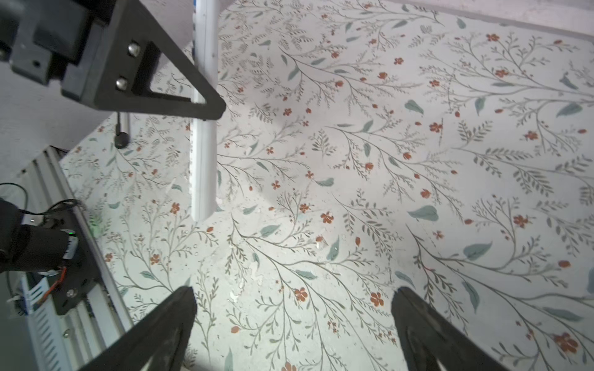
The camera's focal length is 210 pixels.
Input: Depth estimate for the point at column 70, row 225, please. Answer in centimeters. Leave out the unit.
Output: 37.5
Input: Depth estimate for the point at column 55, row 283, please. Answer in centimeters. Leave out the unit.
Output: 32.9
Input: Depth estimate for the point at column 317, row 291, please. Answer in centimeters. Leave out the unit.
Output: 25.4
